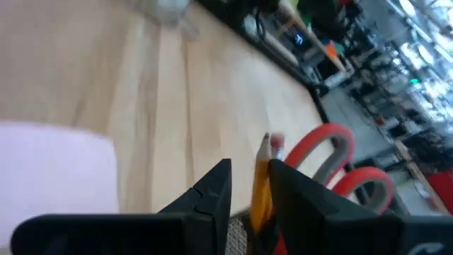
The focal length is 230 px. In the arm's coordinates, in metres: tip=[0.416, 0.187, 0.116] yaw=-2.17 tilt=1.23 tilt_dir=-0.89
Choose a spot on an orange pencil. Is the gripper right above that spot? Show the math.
Orange pencil: at (262, 187)
Where the gripper would land: (142, 234)
Gap right in the image ≈ 0.010 m
Gap up in the image ≈ -0.005 m (as if seen from straight overhead; perspective puts the point's pixel above the landing spot)
Image right, in the arm's axes = (cos(yaw), sin(yaw)) = (cos(-2.17), sin(-2.17)) = (-0.564, -0.826)
Image up, in the arm's axes = (-sin(yaw), cos(yaw)) = (0.826, -0.564)
Move = gap right × image right + gap up × image up = 0.010 × (-0.564, -0.826) + (-0.005) × (0.826, -0.564) = (-0.010, -0.005) m
New position = tip + move = (0.416, 0.187) + (-0.010, -0.005) = (0.406, 0.182) m
Length of the move = √((-0.010)² + (-0.005)²) = 0.011 m
Lined up (within 0.02 m)? 0.011 < 0.02, so yes
